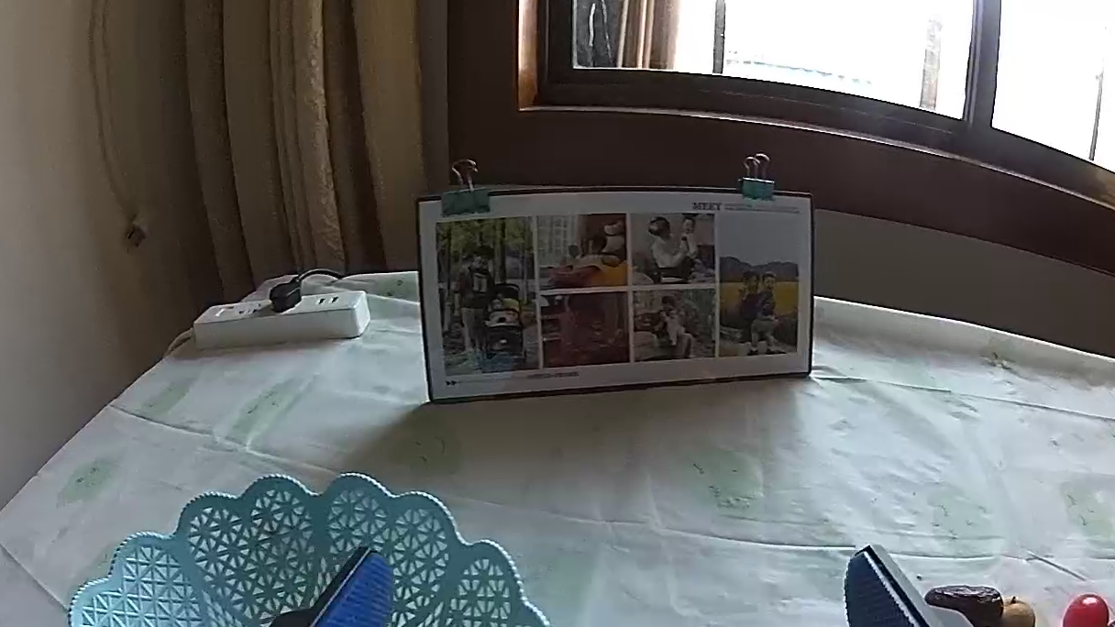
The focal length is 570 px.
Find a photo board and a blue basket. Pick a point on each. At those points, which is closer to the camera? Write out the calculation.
Photo board: at (622, 295), depth ≈ 39.4 cm
Blue basket: at (255, 529), depth ≈ 22.2 cm
Compare the depths: 22.2 < 39.4
Answer: blue basket
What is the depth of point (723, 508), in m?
0.31
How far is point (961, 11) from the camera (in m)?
0.66
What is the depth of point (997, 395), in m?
0.42
